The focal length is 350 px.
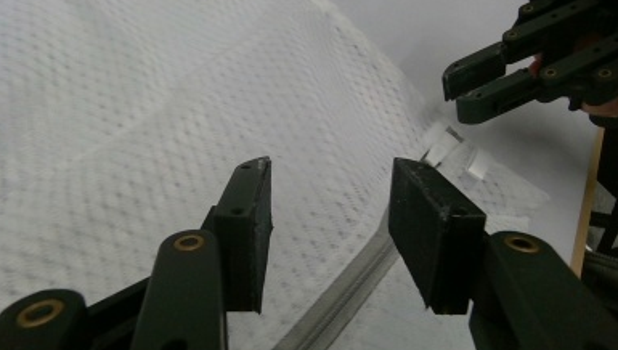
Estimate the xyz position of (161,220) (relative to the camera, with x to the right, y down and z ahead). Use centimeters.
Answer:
(-6.6, 2.0, 15.2)

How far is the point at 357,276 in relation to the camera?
17.7 centimetres

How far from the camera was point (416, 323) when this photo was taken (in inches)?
7.01

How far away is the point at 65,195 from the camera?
0.142 m

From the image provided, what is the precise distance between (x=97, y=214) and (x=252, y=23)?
152mm

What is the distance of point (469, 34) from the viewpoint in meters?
0.322

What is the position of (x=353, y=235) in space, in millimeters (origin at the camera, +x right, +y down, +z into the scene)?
(24, 32, 186)

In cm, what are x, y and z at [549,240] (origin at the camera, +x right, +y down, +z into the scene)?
(16.8, 4.5, 24.6)

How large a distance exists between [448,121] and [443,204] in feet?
0.648

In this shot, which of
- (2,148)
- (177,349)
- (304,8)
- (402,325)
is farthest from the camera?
(304,8)

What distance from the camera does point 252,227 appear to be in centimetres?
7.7

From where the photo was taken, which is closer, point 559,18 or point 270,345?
point 270,345

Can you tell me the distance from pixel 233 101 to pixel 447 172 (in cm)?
14.4

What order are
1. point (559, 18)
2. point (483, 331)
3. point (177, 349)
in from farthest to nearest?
point (559, 18) → point (483, 331) → point (177, 349)

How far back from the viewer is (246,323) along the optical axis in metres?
0.149

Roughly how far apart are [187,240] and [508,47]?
227 millimetres

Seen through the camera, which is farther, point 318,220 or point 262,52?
point 262,52

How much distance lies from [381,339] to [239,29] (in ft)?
0.642

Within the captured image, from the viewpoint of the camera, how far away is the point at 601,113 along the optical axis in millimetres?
228

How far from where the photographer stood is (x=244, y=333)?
147 millimetres

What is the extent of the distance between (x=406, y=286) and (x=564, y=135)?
0.231m

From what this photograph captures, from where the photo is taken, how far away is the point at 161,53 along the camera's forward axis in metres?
0.191
